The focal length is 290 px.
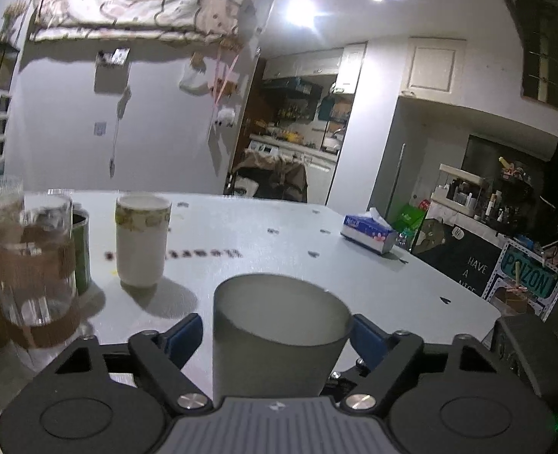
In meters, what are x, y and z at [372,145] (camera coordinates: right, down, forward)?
(0.665, -0.594, 1.911)

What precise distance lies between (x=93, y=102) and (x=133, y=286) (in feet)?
3.49

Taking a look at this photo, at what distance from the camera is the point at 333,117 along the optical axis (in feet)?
7.57

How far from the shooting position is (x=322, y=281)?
436 mm

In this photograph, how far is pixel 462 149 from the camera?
5.840 feet

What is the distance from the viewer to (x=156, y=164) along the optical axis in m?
1.20

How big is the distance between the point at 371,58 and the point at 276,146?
4.639ft

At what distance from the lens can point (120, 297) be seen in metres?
0.28

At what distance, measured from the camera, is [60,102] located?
848 mm

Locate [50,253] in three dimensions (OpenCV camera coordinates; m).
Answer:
(-0.149, 0.013, 0.141)

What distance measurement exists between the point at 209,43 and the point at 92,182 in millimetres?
802

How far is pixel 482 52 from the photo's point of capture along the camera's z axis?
1.14m

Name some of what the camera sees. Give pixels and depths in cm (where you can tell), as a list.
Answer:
- green can [80,251]: 24.9 cm
- brown band [35,263]
- white table [261,224]: 63.0 cm
- tissue box [368,233]: 63.0 cm
- frosted grey cup [273,335]

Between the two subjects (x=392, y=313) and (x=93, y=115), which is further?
(x=93, y=115)

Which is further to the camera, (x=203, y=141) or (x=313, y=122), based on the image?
(x=313, y=122)

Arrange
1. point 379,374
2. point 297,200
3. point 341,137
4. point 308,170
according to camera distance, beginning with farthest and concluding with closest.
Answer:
point 308,170, point 341,137, point 297,200, point 379,374

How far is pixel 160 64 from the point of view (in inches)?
40.28

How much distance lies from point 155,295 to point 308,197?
7.376 feet
